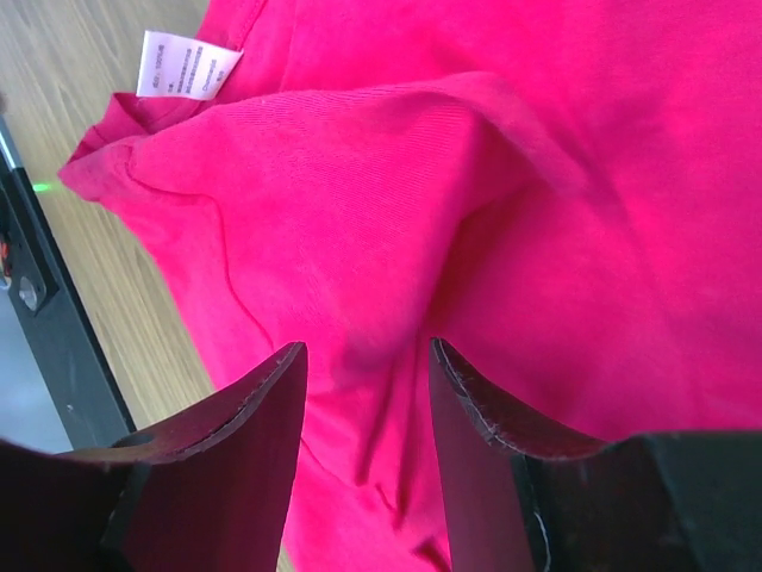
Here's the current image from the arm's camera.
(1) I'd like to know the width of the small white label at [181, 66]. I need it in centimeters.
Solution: 2.2cm
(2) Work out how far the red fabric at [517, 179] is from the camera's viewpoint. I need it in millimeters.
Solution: 131mm
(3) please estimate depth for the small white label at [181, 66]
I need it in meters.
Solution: 0.184m
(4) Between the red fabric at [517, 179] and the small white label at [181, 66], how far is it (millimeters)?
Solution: 140mm
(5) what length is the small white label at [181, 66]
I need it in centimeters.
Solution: 3.4cm
